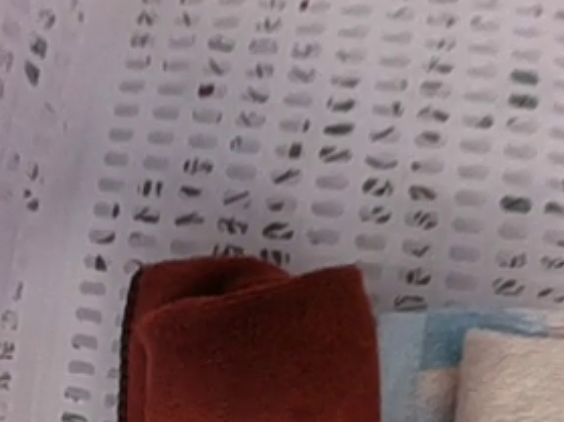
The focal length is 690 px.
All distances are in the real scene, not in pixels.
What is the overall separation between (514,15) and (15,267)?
0.687 feet

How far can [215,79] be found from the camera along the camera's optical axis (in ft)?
0.82

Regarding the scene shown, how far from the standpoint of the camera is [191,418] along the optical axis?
16.9 cm

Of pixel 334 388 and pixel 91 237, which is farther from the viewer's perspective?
pixel 91 237

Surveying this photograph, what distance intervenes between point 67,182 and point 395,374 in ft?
0.46

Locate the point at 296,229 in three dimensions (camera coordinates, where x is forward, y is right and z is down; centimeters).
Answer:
(23.6, 0.5, 0.6)

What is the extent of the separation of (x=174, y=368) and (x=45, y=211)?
4.19 inches

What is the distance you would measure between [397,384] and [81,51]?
0.17m

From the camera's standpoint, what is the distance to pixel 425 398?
0.614 ft

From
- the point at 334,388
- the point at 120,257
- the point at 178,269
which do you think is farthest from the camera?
the point at 120,257

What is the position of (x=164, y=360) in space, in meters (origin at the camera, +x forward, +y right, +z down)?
(0.174, -0.031, 0.038)

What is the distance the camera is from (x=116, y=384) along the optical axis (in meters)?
0.23

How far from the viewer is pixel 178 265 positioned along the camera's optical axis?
0.21 meters

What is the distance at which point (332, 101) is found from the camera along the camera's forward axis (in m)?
0.24

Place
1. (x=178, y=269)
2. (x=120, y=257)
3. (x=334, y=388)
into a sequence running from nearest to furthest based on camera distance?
(x=334, y=388) → (x=178, y=269) → (x=120, y=257)

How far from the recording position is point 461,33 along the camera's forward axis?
242 millimetres

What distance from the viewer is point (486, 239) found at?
227mm

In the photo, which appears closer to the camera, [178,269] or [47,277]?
[178,269]

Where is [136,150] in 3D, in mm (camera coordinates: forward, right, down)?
(249, -53, -22)

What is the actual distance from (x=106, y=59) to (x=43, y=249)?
0.08 metres

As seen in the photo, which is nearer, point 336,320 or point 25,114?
point 336,320

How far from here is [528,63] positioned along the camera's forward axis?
23.8 cm
